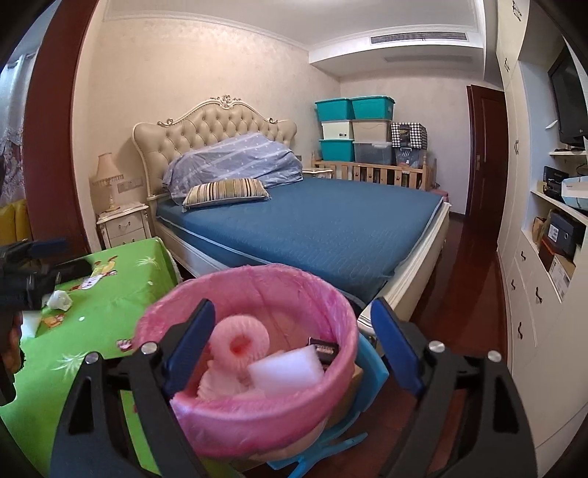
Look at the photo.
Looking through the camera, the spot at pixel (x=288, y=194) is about 155.1 cm away.
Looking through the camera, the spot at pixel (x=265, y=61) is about 230.9 cm away.
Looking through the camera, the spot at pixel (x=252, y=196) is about 134.8 cm away.
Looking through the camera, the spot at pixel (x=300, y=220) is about 100.7 cm away.
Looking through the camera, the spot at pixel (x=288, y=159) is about 207.9 cm away.
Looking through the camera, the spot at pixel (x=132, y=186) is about 164.9 cm away.
